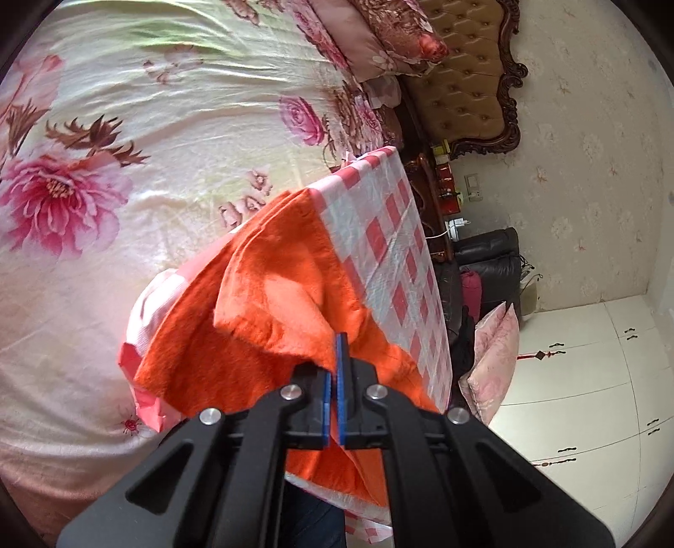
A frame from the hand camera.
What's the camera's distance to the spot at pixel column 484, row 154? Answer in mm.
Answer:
1156
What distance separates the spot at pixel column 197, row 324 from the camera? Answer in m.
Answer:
0.128
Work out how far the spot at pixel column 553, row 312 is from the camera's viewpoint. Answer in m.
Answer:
1.524
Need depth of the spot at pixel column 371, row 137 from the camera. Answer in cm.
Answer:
78.0
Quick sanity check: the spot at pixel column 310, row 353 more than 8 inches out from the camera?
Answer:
no
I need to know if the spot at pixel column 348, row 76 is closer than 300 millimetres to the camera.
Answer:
no
